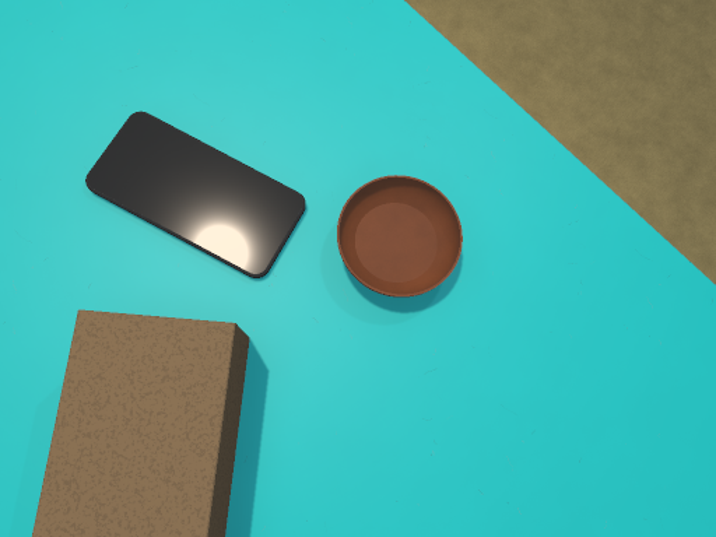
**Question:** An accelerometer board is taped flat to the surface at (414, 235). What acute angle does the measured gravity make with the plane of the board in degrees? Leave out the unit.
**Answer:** 90

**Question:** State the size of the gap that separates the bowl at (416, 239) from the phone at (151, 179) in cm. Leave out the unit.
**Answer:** 3.2

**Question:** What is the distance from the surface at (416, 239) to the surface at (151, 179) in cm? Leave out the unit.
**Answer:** 21.1

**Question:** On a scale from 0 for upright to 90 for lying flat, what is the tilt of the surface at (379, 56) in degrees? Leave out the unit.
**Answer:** 90

